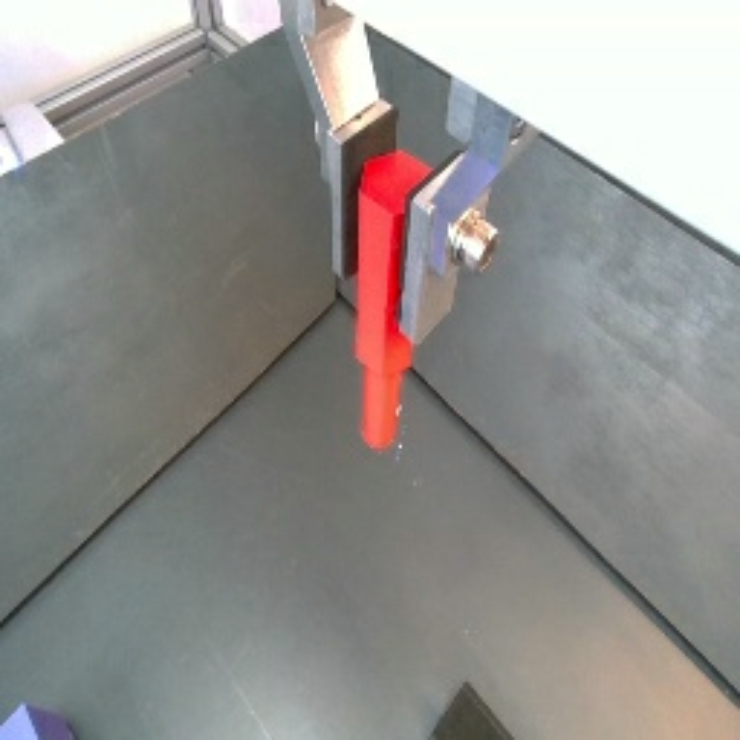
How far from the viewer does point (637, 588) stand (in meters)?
0.364

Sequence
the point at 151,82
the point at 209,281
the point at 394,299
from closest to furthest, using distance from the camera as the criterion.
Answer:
the point at 394,299, the point at 209,281, the point at 151,82

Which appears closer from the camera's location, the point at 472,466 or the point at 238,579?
the point at 238,579

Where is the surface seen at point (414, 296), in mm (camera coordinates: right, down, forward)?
(15, -17, 130)

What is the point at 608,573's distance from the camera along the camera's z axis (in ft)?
1.238

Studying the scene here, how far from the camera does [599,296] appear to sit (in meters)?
0.345

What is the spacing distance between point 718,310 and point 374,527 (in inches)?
10.80

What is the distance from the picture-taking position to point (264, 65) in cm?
43.2

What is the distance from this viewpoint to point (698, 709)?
33.4 centimetres

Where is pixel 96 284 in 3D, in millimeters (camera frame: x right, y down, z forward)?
(-214, -54, 364)

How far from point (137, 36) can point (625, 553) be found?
35.60 inches

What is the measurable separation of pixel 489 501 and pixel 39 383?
14.83 inches

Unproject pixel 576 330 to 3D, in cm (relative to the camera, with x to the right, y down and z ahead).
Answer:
(17.6, -2.6, 36.8)

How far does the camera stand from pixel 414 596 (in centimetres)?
36.5

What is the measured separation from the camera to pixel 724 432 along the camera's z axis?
1.002ft

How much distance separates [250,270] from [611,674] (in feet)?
1.310

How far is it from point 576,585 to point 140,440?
38.0cm

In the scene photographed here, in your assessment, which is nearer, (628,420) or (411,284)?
(411,284)

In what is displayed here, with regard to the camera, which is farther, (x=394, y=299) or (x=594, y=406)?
(x=594, y=406)

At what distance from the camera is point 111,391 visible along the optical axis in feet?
1.227

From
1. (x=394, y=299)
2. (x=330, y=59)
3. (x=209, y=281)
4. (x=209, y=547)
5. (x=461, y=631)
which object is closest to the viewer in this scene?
(x=330, y=59)

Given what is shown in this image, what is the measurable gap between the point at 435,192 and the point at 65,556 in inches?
15.14

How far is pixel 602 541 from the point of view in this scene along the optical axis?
14.80 inches
